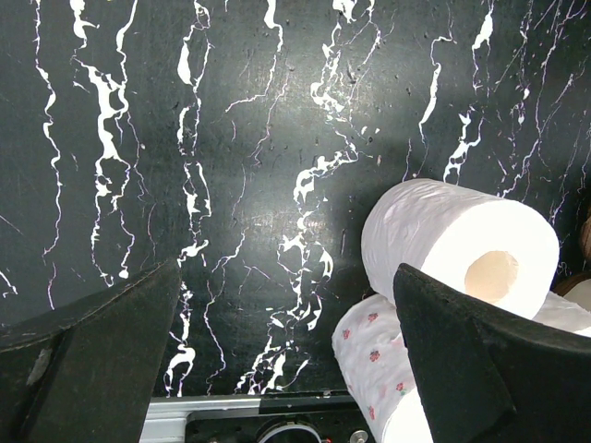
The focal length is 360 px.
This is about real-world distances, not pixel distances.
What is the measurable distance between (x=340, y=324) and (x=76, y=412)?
11.03 inches

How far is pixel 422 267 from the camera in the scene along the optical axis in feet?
0.742

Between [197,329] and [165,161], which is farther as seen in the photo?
[197,329]

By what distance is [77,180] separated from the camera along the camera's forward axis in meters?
0.263

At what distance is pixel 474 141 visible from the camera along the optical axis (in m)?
0.319

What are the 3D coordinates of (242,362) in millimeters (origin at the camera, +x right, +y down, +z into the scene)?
(-43, 128, 332)

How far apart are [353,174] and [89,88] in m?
0.208

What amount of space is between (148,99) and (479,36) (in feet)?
0.881

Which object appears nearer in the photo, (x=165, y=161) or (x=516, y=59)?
(x=165, y=161)

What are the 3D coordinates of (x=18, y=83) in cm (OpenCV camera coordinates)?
(-18.2, -9.4, 24.0)

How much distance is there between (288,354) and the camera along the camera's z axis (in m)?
0.340

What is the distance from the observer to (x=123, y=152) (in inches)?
10.42

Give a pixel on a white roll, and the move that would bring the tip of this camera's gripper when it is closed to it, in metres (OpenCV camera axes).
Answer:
(443,230), offset (0.098, -0.015, 0.075)

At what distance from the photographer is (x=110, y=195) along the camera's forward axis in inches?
10.66

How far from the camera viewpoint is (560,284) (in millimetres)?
381

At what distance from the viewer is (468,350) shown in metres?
0.085

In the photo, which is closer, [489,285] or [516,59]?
[489,285]

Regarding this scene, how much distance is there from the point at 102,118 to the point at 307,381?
0.957 ft
